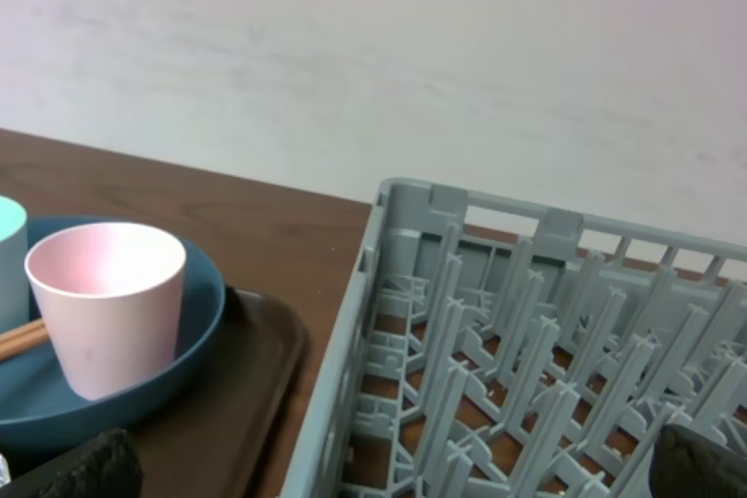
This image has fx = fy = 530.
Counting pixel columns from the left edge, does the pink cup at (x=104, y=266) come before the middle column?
Yes.
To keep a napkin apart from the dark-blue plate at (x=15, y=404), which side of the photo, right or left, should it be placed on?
Right.
